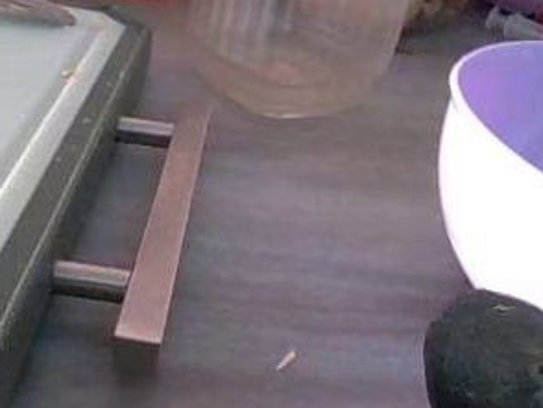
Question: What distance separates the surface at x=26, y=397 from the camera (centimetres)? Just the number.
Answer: 15.6

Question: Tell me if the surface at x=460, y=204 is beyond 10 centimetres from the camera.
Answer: yes

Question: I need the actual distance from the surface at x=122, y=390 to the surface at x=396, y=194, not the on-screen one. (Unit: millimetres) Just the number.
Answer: 140

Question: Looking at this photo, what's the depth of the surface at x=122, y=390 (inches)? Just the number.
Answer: 6.5

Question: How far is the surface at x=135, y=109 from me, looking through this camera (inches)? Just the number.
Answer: 11.6

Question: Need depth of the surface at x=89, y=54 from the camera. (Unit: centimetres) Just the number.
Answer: 27.6

